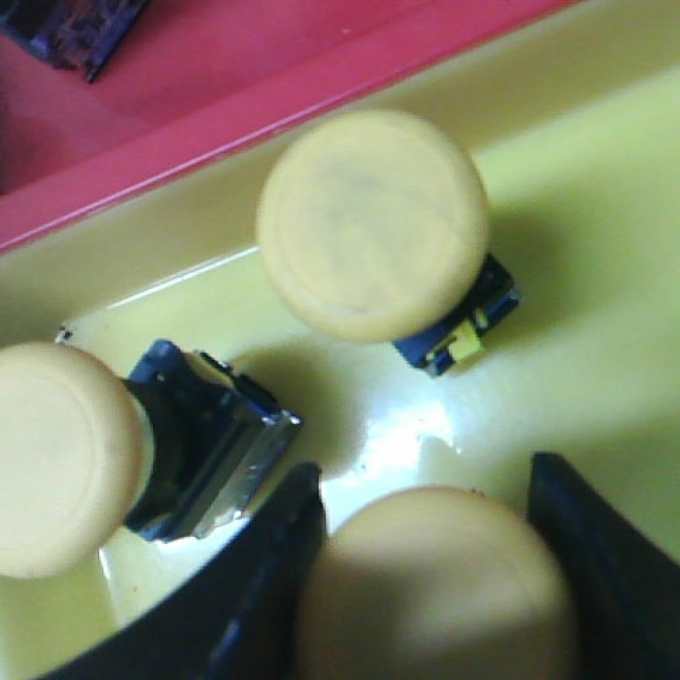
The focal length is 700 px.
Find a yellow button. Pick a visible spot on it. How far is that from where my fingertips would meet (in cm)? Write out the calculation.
Where the fingertips would meet: pixel (440, 515), depth ≈ 11.7 cm
Yellow button: pixel (374, 230), depth ≈ 11.1 cm
Forward = object depth - fingertip depth = 11.1 - 11.7 = -0.6 cm
Right of the fingertips ≈ -1.1 cm
Down from the fingertips ≈ -4.7 cm
Straight-line distance = √(forward² + right² + down²) = √((-0.6)² + (-1.1)² + (-4.7)²) = 4.9 cm
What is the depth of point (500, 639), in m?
0.09
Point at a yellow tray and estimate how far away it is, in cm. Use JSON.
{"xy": [676, 152], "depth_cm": 18.1}
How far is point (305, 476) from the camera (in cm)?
10.7
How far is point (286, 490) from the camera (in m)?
0.10
